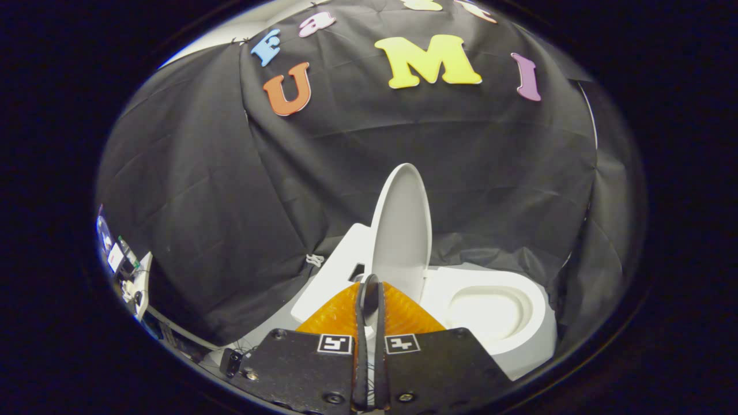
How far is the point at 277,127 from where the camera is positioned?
93.8cm

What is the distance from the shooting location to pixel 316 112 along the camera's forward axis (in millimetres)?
859

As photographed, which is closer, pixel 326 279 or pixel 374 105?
pixel 326 279

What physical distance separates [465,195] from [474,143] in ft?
1.073

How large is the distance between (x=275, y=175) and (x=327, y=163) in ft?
1.300

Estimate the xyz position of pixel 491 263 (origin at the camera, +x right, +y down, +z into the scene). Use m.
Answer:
(0.800, 0.410, 1.035)

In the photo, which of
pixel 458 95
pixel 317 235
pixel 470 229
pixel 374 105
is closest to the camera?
pixel 458 95

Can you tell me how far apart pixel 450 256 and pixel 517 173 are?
752mm

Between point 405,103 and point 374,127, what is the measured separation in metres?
0.210

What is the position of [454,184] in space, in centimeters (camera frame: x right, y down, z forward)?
(41.3, -15.4, 89.3)

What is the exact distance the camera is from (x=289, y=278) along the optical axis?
1095mm

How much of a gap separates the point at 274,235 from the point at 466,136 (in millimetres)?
1326

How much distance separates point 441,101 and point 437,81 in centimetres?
11.7

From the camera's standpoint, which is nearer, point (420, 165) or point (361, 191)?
point (420, 165)

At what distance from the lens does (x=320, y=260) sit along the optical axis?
119.1 centimetres

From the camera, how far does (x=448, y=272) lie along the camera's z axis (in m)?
0.527

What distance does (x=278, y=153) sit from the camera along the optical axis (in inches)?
41.76

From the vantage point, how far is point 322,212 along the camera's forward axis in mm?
1249

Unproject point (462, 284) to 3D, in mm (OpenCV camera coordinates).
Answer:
(264, 253, 469)

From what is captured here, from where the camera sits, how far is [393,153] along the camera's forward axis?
35.08 inches

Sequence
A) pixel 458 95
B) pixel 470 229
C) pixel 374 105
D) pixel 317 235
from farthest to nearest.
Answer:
pixel 317 235, pixel 470 229, pixel 374 105, pixel 458 95

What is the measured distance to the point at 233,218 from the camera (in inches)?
36.65
